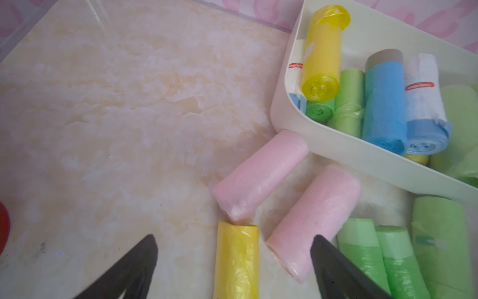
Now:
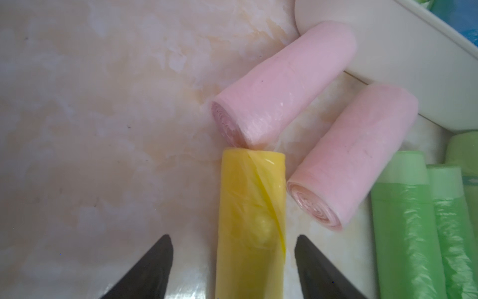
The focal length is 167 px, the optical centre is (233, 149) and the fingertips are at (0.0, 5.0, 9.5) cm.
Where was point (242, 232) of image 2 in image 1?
[227, 283]
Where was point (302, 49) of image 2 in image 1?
[267, 155]
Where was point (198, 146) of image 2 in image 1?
[203, 216]
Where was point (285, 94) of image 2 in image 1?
[254, 187]
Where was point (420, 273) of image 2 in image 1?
out of view
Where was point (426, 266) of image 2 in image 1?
out of view
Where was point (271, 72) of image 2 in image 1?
[246, 172]
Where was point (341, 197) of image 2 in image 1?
[297, 259]
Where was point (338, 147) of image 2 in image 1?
[298, 218]
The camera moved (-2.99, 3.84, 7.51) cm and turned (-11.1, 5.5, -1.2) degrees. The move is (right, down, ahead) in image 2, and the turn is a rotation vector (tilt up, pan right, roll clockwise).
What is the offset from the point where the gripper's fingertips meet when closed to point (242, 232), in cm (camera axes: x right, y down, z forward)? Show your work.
Same point in image 1: (227, 283)
Lens distortion: small
Corrected for the turn = (227, 283) rotated by (11.1, -5.5, 1.2) degrees = (210, 237)
Parallax in x = 210 − 242 = -32 px
Pixels from centre = 210 − 233 = -23 px
Depth = (focal length × move right − pixels from centre × move ahead) / parallax = (167 × (-2.99) − (-23) × 7.51) / (-32) = (-499.33 − (-172.73)) / (-32) = -326.6 / (-32) = 10.2 cm
Right of the camera ≈ 0.5 cm
Down from the camera ≈ 4.8 cm
Offset = (right, down, depth) − fingertips = (0.5, 4.8, 10.2) − (0.0, 5.0, 9.5) = (0.5, -0.2, 0.7) cm
Between the fingers? maybe
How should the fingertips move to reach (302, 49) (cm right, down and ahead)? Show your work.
Same point in image 1: (267, 155)
Lens distortion: small, but non-square pixels can throw off triangulation
Depth by eye ≈ 12.9 cm
Right of the camera ≈ 5.3 cm
Down from the camera ≈ -7.2 cm
Offset = (right, down, depth) − fingertips = (5.3, -7.2, 12.9) − (0.0, 5.0, 9.5) = (5.3, -12.2, 3.4) cm
Between the fingers? no
